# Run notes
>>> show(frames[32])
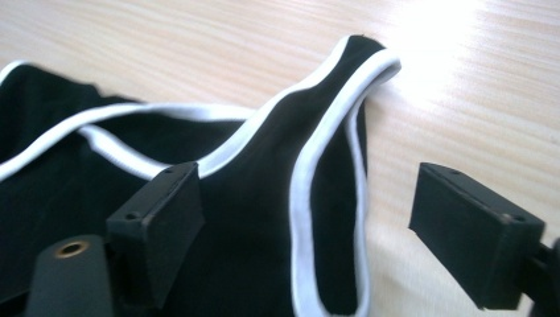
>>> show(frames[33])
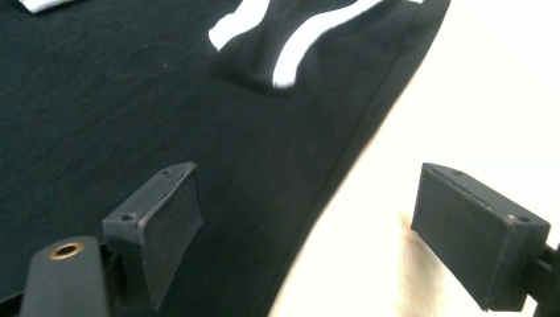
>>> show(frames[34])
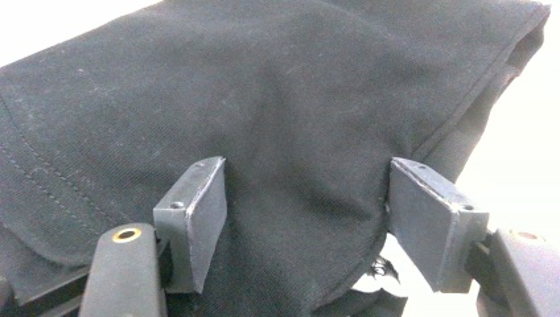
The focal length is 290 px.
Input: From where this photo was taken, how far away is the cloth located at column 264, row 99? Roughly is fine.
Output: 0.15 m.
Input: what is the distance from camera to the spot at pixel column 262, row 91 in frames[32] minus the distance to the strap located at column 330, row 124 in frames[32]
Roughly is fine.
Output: 0.04 m.
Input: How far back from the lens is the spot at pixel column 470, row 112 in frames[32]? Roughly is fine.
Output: 0.17 m.
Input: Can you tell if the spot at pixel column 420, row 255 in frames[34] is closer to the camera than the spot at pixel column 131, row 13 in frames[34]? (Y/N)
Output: Y.
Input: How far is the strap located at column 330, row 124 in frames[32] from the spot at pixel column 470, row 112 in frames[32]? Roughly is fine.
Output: 0.09 m.
